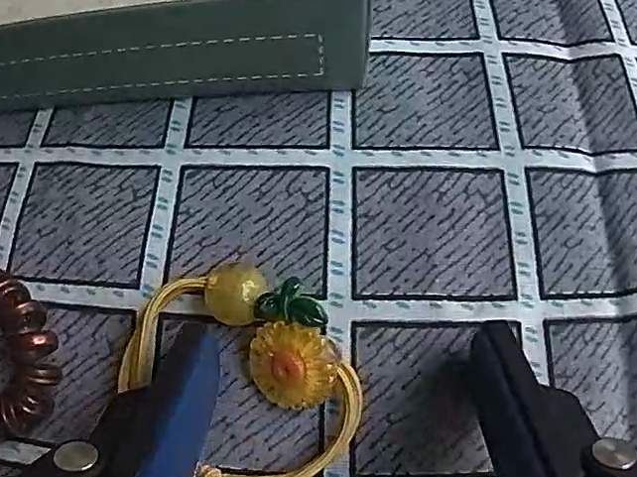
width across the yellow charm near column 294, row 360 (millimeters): 18
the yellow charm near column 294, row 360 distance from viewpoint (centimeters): 12.0
